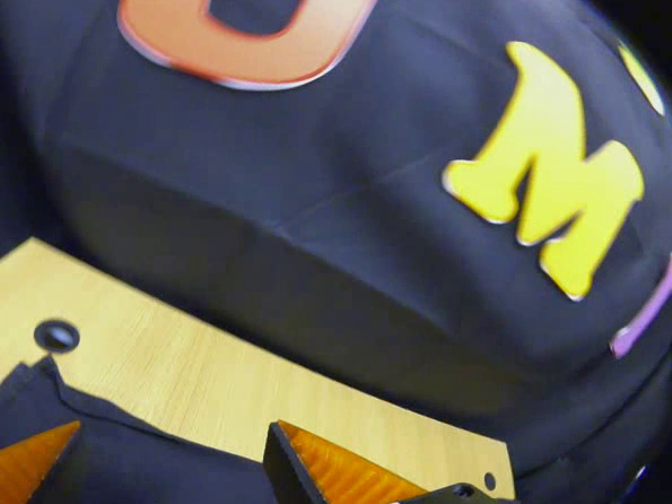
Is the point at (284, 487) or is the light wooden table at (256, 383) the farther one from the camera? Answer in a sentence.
Of the point at (284, 487) and the light wooden table at (256, 383), the camera is farther from the light wooden table at (256, 383).

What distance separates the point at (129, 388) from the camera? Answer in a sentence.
Relative to the camera, the point at (129, 388) sits at a depth of 31.8 cm.

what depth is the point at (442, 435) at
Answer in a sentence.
The distance between the lens and the point at (442, 435) is 62.5 cm.

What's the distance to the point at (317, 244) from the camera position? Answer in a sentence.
Relative to the camera, the point at (317, 244) sits at a depth of 45.6 cm.

